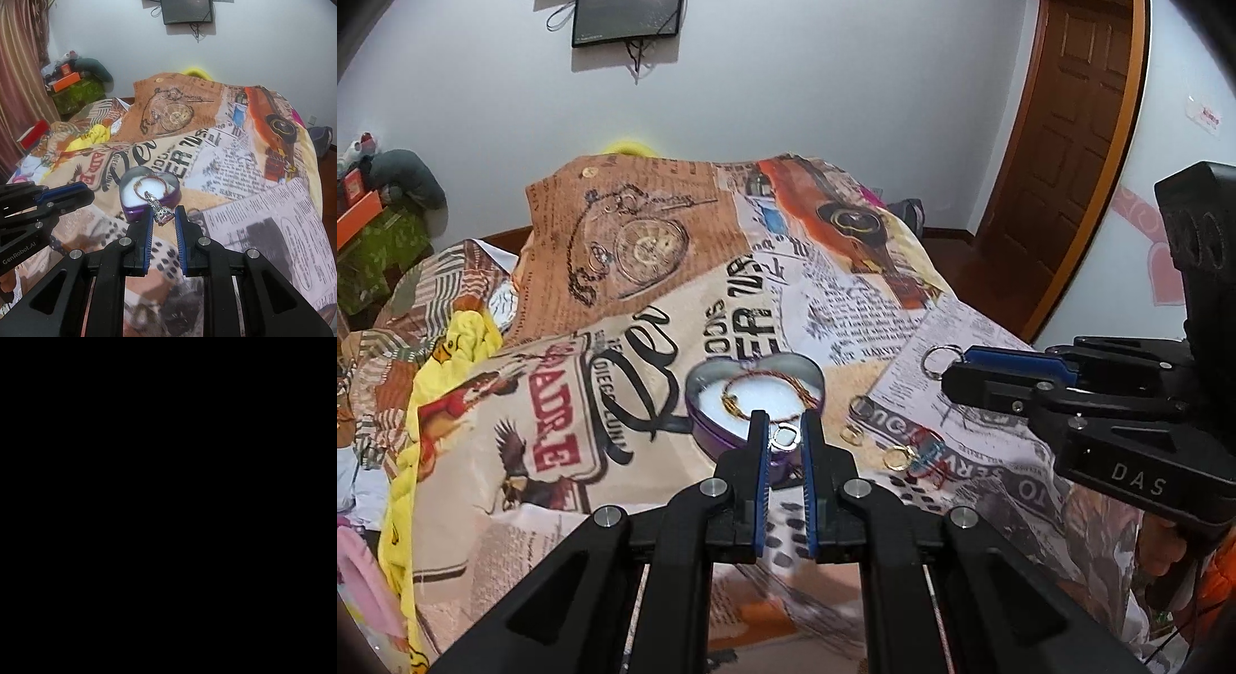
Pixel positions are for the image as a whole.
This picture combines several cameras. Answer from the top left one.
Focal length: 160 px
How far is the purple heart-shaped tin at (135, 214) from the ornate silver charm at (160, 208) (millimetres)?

About 109 mm

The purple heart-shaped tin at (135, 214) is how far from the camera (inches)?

About 8.8 in

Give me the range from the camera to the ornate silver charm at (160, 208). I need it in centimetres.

About 12.7 cm

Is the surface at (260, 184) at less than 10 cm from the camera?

No

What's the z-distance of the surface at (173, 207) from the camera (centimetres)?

About 25.6 cm

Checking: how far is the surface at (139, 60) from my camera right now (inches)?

About 50.0 in

